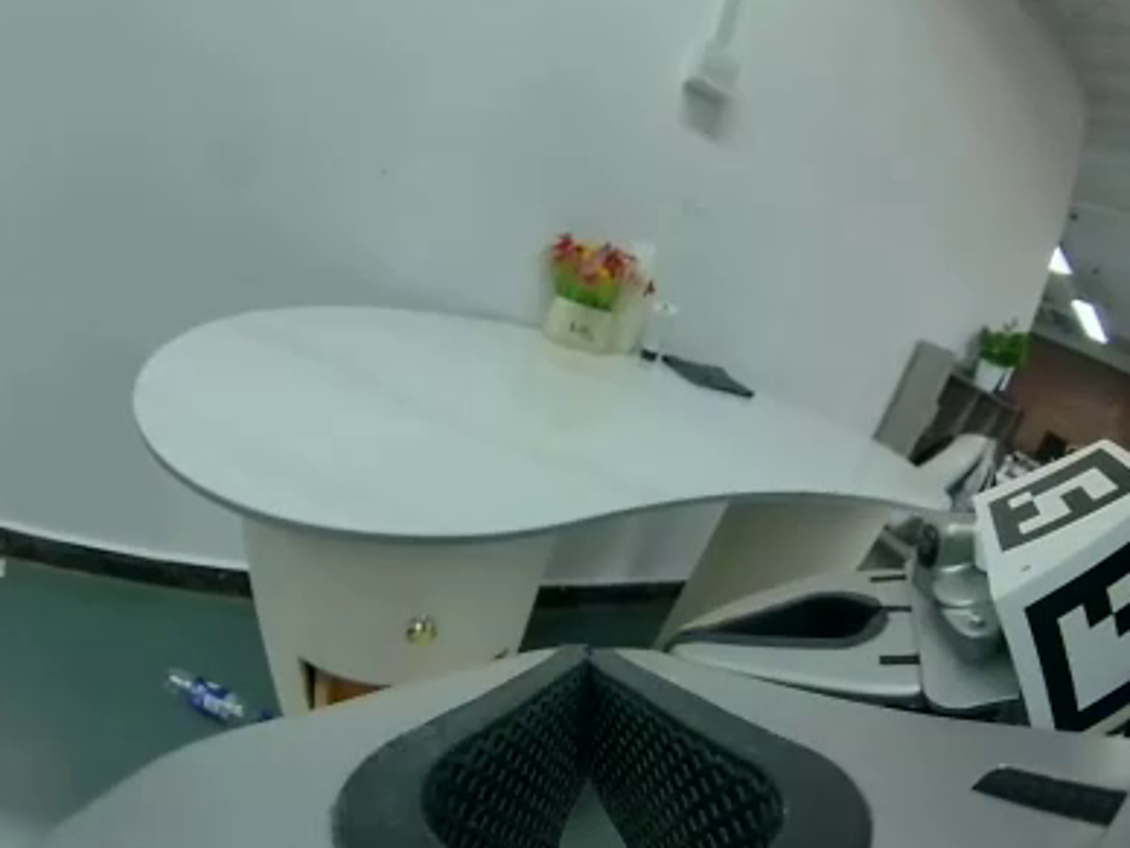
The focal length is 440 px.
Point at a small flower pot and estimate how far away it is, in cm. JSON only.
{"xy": [575, 324], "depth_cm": 73.5}
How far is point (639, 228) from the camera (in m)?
0.78
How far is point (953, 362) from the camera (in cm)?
105.9
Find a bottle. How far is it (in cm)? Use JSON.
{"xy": [205, 697], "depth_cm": 60.2}
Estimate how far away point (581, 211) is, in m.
0.73
